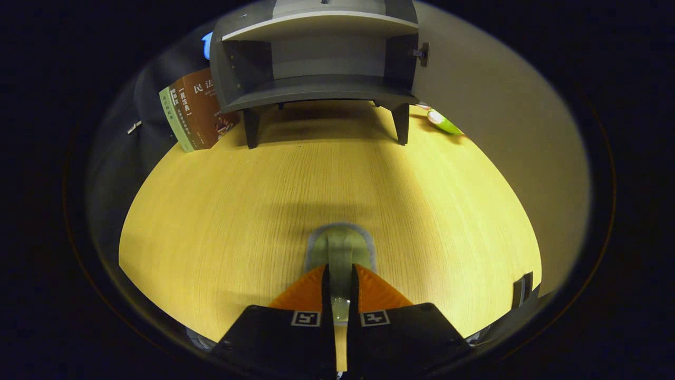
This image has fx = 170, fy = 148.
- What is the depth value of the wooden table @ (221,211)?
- The wooden table @ (221,211) sits about 22.6 cm away.
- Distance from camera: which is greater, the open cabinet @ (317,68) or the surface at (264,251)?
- The open cabinet @ (317,68), by depth.
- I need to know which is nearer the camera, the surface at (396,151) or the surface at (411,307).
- Closer: the surface at (411,307)
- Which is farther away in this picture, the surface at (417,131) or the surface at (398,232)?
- The surface at (417,131) lies farther out.
